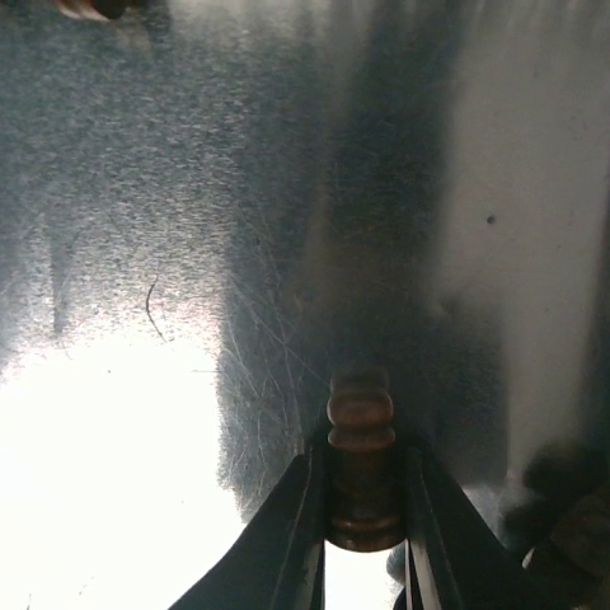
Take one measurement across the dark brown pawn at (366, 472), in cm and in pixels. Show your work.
Physical size ≈ 3.1 cm
Edges: (366, 376), (366, 552)
Size in the image = 552 - 376 = 176 px
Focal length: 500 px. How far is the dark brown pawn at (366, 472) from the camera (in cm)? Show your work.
Distance = focal length × physical size / size in the image = 500 × 3.1 / 176 = 8.8 cm
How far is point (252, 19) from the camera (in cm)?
8.0
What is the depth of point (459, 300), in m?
0.09
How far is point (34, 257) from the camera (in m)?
0.09
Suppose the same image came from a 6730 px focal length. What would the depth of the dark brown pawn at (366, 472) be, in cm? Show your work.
Distance = focal length × physical size / size in the image = 6730 × 3.1 / 176 = 118.5 cm
